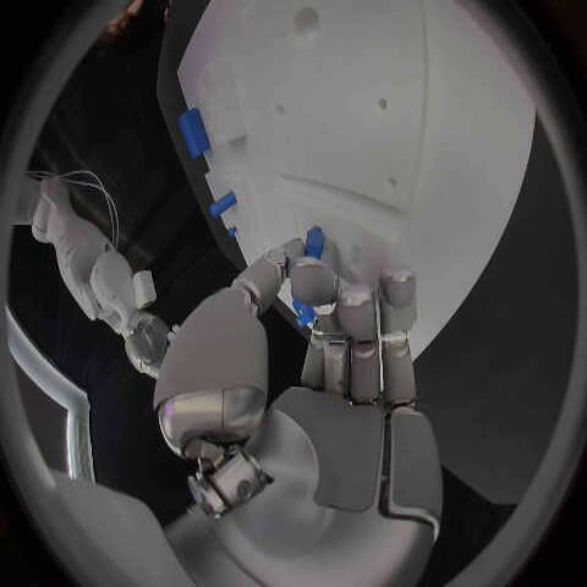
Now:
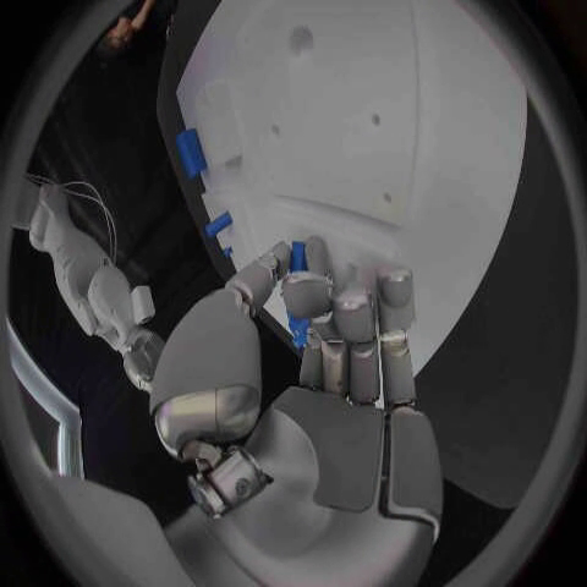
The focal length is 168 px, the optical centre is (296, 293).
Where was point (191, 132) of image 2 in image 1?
[193, 112]
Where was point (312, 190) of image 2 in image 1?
[318, 171]
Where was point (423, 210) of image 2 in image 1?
[428, 198]
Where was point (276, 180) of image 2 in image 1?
[282, 160]
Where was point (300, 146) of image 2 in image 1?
[306, 127]
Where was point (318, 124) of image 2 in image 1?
[324, 106]
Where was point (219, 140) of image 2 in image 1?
[223, 120]
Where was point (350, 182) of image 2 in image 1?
[356, 165]
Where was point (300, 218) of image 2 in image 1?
[305, 198]
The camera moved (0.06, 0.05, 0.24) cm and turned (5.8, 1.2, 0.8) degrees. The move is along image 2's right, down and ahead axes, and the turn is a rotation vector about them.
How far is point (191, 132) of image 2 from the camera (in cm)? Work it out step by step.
Same point in image 1: (193, 112)
Lens distortion: too large to triangulate
Depth ≈ 17.1 cm
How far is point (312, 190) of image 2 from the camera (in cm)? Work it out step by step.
Same point in image 1: (318, 171)
Lens distortion: too large to triangulate
Depth ≈ 10.1 cm
